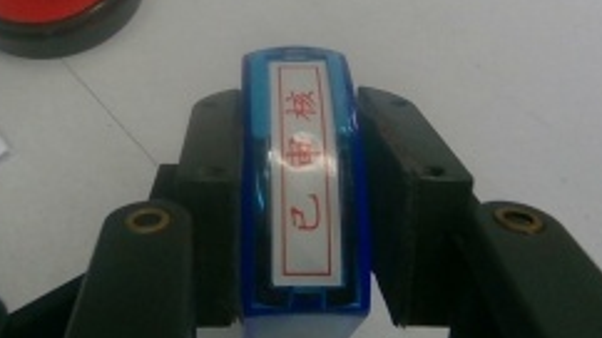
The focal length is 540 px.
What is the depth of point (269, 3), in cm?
21.1
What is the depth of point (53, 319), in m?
0.07
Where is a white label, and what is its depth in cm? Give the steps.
Pixel: (304, 177)
Endpoints: (302, 62), (307, 283)
Span in pixels = √((307 − 302)² + (283 − 62)²) = 221 px
Actual span ≈ 3.8 cm
Depth = focal length × actual span ÷ span in pixels = 540 × 3.8 ÷ 221 = 9.3 cm
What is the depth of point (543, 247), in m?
0.07
